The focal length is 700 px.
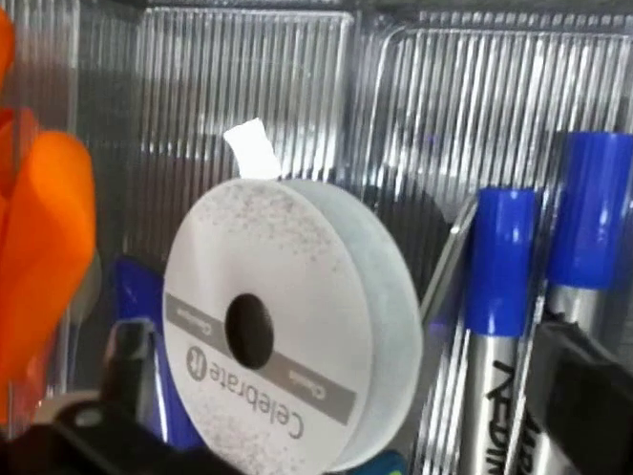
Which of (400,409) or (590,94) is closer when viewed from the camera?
(400,409)

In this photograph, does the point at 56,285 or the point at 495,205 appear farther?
the point at 495,205

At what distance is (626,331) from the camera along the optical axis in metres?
0.243

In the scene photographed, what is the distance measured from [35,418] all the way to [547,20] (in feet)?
0.661

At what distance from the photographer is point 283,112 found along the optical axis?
0.215 meters

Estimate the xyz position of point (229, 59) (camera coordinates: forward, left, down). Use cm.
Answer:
(21.6, 2.7, -5.4)

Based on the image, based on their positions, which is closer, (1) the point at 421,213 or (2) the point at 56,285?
(2) the point at 56,285

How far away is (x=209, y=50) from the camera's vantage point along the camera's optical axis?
217mm

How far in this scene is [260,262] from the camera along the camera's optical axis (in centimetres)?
17.5

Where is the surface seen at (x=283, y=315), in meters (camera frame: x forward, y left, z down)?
(0.170, 0.008, 0.019)

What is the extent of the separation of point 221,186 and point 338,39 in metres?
0.059

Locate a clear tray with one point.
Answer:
[252, 52]

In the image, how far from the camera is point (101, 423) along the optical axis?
0.108 meters

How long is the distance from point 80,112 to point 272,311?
8.7 cm

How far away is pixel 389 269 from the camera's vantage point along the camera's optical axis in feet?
0.547

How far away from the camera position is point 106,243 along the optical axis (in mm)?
223

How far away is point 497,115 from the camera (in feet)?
0.760

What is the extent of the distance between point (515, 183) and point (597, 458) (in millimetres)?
108
